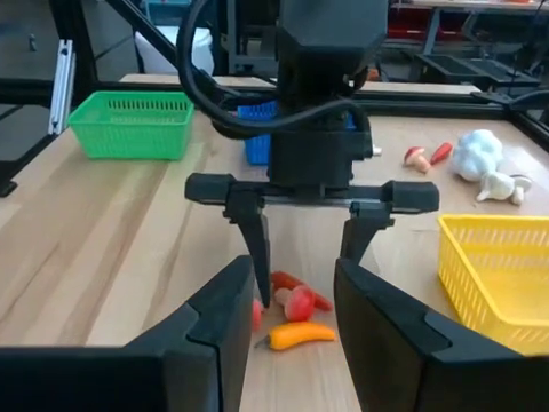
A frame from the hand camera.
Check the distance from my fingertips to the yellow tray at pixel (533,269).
32.2 cm in a straight line.
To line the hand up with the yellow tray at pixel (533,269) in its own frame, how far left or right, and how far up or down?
Shift 23.2 cm right and 11.1 cm down.
